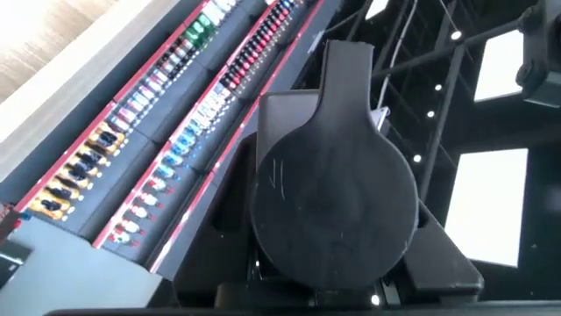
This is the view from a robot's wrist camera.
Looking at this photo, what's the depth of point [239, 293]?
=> Looks like 66 mm.
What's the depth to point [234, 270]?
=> 72 mm or so.
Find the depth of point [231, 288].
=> It's roughly 66 mm from the lens.
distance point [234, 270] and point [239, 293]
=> Best guess: 7 mm.
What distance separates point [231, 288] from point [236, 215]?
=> Estimated: 24 mm.
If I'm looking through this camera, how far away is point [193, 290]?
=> The depth is 68 mm.
